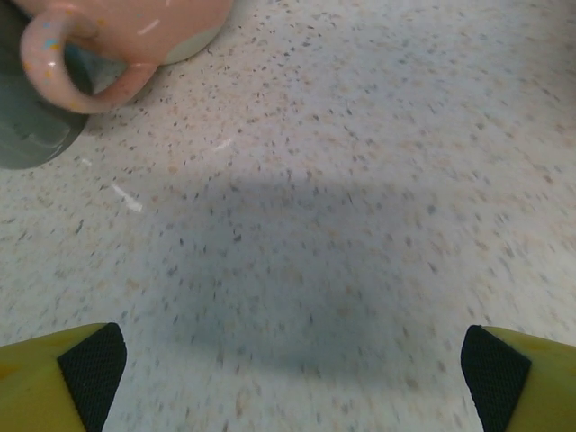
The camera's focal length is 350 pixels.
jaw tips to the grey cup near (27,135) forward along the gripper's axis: 10.6 cm
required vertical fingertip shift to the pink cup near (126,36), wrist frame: up by 7.4 cm
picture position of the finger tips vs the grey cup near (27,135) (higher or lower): lower
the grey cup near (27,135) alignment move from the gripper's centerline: left by 13.6 cm; up by 2.9 cm
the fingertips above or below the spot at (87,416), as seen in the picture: above
